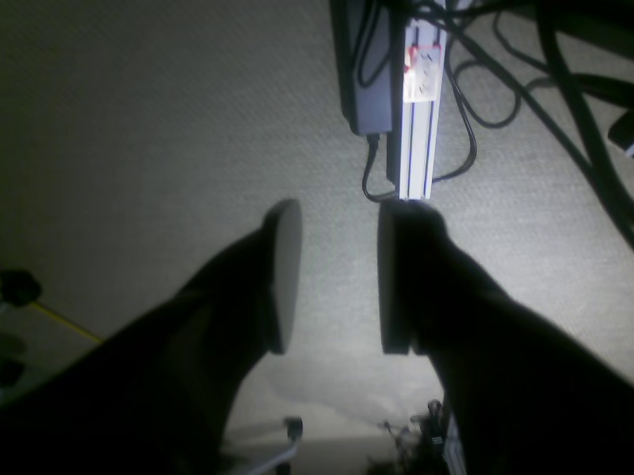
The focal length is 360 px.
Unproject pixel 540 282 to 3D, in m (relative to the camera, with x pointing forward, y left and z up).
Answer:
(0.808, -0.534, -0.108)

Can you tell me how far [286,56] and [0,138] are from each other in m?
0.524

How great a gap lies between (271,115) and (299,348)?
2.194ft

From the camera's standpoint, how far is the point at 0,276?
0.874 metres

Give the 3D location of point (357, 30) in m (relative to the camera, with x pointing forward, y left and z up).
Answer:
(0.475, -0.055, 0.275)

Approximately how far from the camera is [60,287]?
34.91 inches

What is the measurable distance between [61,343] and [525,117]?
1.226m

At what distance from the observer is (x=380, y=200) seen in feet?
2.316

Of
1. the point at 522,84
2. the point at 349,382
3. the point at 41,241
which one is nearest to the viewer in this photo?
the point at 522,84

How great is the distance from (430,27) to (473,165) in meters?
0.272

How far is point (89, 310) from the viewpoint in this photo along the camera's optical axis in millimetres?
931

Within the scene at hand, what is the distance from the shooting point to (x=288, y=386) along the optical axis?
3.788 ft

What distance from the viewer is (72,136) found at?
0.655m

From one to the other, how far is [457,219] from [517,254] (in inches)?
7.11

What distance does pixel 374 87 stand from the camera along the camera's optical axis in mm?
521

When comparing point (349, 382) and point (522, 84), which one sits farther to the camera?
point (349, 382)

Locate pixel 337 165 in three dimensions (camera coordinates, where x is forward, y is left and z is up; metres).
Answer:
(0.664, -0.039, 0.133)

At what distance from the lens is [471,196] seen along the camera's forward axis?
2.224ft

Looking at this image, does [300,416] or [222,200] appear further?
[300,416]

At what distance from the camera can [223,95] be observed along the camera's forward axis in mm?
598

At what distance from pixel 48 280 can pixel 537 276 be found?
112.9 cm

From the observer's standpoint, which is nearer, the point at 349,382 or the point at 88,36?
the point at 88,36

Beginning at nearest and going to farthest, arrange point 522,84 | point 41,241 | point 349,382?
1. point 522,84
2. point 41,241
3. point 349,382
